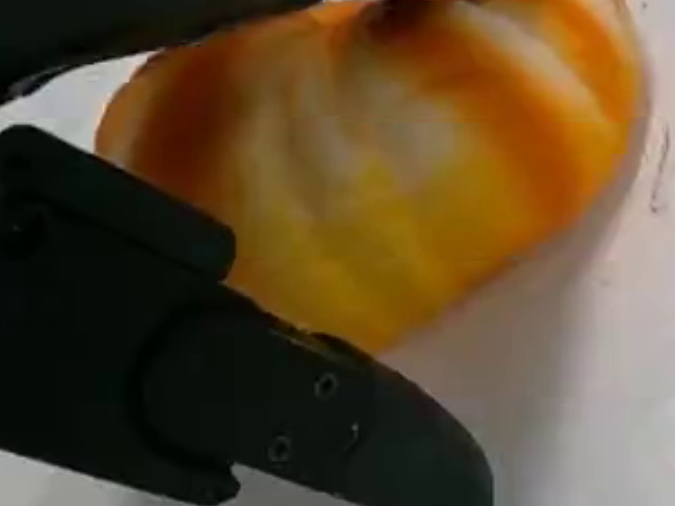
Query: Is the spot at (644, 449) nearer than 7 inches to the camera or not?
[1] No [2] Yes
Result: 2
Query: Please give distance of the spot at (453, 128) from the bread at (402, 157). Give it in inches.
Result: 0.3 inches
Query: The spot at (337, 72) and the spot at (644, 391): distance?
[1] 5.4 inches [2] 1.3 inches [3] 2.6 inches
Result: 3
